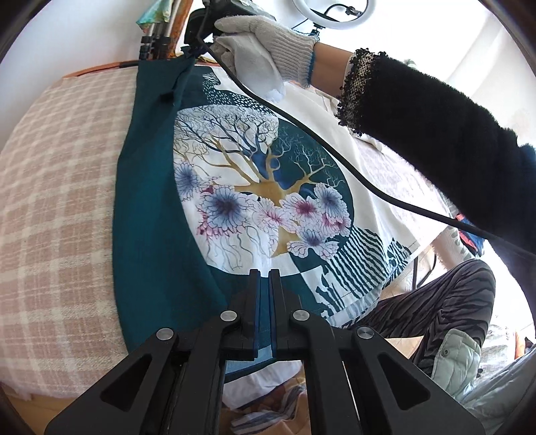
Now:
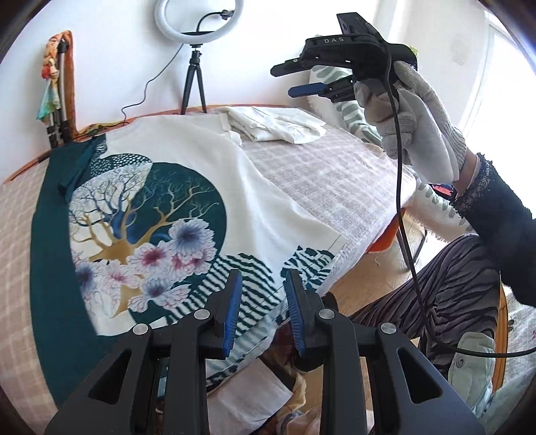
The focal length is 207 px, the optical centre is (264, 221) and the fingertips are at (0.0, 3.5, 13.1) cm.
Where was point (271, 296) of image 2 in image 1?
[386, 268]
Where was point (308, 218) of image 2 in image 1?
[398, 219]
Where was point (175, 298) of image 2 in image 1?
[329, 251]
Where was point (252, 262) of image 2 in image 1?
[377, 239]
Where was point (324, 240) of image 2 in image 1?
[407, 240]
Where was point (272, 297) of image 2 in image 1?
[386, 269]
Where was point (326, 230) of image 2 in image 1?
[408, 233]
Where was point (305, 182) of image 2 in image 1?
[391, 189]
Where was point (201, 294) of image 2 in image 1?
[345, 253]
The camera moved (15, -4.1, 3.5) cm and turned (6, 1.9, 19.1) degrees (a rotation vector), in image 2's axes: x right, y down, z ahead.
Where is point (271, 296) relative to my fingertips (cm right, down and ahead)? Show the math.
In image 1: (386, 268)
Lens distortion: too large to triangulate
Estimated depth: about 18.2 cm
Right of the camera: about 0.7 cm
Down from the camera: about 6.9 cm
From the fingertips = (right, down, depth) - fingertips = (0.7, 6.9, 18.2) - (0.0, 3.5, 13.1) = (0.7, 3.4, 5.1) cm
If I closed now, would that point be between the fingertips? no
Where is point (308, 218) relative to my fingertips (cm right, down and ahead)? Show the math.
In image 1: (398, 219)
Lens distortion: too large to triangulate
Estimated depth: about 27.3 cm
Right of the camera: about 6.0 cm
Down from the camera: about -0.4 cm
From the fingertips = (right, down, depth) - fingertips = (6.0, -0.4, 27.3) - (0.0, 3.5, 13.1) = (6.0, -3.9, 14.2) cm
If I closed now, would that point be between the fingertips? no
